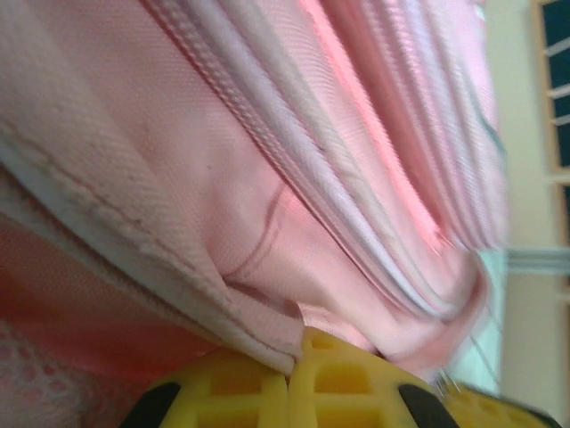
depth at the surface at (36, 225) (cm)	6
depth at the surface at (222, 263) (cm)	8
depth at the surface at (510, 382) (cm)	69
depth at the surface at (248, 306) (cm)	7
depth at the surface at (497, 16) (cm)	48
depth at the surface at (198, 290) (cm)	6
